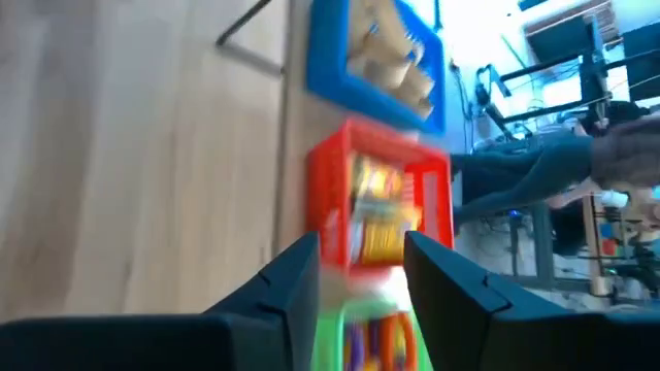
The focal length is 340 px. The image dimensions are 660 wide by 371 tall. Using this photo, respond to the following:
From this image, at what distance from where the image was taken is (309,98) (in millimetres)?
299

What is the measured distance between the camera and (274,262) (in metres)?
0.08

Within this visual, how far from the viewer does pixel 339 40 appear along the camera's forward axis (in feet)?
0.85

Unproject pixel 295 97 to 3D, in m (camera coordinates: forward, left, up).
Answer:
(0.289, 0.036, 0.077)

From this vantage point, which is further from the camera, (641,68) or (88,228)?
(641,68)

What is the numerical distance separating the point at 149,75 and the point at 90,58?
4.8cm

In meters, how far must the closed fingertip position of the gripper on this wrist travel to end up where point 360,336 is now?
0.21

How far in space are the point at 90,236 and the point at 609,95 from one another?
8.967ft

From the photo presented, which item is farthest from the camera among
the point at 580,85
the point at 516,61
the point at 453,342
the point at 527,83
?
the point at 516,61

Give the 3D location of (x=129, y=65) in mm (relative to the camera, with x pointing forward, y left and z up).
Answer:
(317, 199, 115)

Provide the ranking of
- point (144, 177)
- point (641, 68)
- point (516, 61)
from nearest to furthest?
point (144, 177), point (641, 68), point (516, 61)

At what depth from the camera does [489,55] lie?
312.5 cm

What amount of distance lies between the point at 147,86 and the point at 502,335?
14.45 inches

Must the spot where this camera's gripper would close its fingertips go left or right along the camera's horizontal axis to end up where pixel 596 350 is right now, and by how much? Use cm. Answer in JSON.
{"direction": "right", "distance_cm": 2.0}

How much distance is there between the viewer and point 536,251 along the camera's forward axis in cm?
211.7

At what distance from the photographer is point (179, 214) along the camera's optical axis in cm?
33.3

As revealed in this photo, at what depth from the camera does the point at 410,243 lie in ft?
0.32

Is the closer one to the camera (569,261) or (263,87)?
(263,87)

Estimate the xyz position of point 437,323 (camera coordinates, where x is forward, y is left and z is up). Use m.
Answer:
(0.080, -0.024, -0.033)

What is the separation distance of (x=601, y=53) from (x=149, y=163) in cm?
278.5

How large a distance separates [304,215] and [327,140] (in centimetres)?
6.4

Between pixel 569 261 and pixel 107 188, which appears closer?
pixel 107 188

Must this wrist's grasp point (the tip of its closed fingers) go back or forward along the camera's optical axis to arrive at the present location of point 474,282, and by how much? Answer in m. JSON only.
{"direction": "back", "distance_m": 0.039}

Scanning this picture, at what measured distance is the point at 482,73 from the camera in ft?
9.67

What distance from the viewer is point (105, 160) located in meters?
0.29

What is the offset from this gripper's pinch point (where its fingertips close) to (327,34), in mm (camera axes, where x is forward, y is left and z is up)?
(168, 18, 145)

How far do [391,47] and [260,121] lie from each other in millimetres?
204
